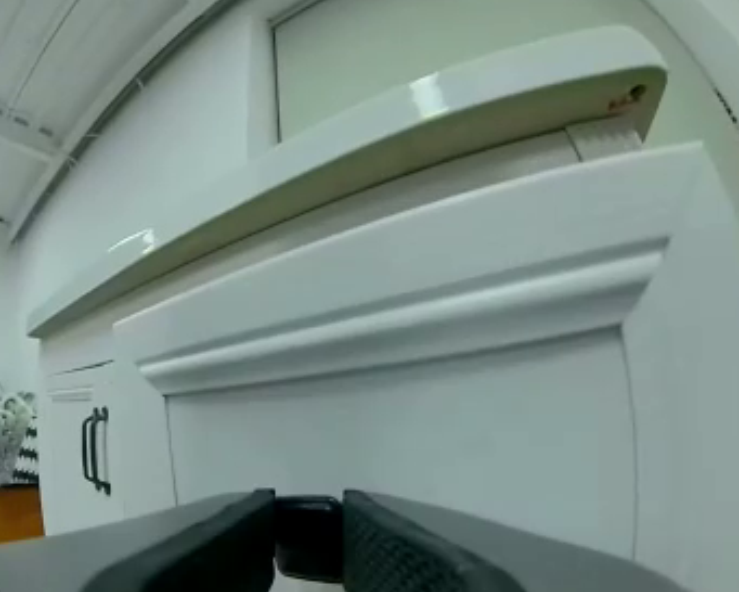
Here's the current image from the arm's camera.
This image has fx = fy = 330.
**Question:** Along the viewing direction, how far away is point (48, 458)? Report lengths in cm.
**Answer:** 41.1

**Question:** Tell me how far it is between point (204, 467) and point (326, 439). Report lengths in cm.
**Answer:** 6.2

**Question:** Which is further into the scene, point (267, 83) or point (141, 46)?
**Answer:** point (141, 46)

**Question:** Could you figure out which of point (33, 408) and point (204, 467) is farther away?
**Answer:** point (33, 408)

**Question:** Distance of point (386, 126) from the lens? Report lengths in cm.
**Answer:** 22.5

